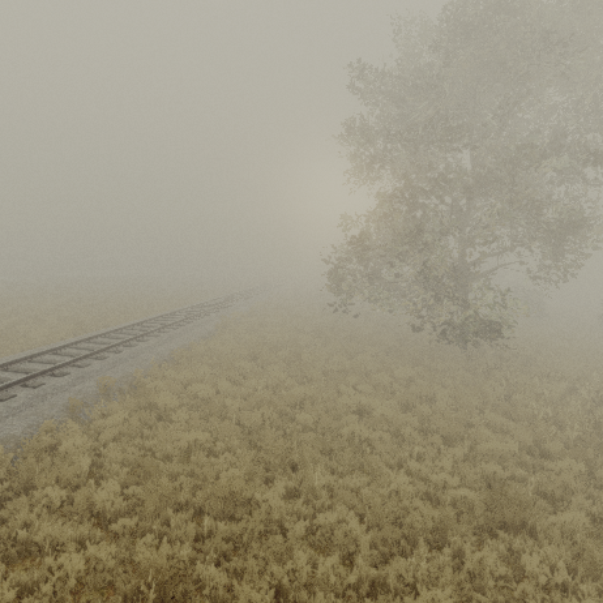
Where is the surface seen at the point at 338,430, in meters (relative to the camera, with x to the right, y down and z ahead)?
(0.87, 3.25, 11.29)

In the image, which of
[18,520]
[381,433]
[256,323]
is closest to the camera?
[18,520]

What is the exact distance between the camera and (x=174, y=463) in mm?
8537

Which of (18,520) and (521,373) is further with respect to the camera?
(521,373)

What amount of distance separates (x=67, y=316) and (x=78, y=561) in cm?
1970

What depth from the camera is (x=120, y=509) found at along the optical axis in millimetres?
6989

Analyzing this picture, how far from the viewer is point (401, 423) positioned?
1114cm

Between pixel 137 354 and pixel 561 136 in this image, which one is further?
pixel 561 136

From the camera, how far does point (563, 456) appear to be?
33.6 feet

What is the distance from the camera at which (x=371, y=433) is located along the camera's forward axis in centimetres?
1062

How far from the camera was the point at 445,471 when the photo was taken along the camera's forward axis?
8641 mm

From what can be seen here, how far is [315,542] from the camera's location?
23.1ft

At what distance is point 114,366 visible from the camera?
13.8 m

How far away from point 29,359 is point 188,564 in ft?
33.8

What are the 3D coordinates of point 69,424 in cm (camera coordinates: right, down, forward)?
(-518, 272, 909)

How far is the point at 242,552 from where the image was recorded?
6.34m

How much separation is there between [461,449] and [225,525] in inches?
212

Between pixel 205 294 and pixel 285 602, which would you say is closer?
pixel 285 602

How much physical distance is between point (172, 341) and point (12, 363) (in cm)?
691

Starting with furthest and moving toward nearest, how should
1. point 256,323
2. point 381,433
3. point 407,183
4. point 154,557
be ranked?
point 256,323
point 407,183
point 381,433
point 154,557

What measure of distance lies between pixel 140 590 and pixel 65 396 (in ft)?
22.5

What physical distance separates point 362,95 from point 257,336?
12.7 m
